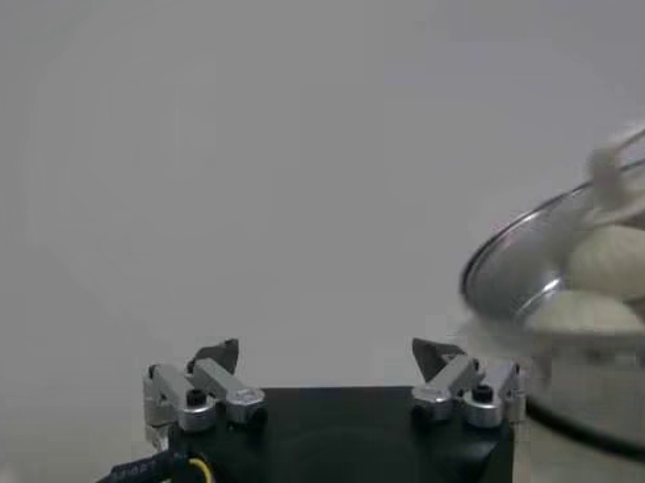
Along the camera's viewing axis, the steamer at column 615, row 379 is 21 centimeters out.
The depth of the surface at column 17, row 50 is 54 centimeters.
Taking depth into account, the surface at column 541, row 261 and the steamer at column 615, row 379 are 21 centimeters apart.
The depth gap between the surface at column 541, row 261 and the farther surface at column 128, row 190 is 17 centimeters.
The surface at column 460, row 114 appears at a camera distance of 61 centimeters.
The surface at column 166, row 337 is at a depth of 59 centimeters.
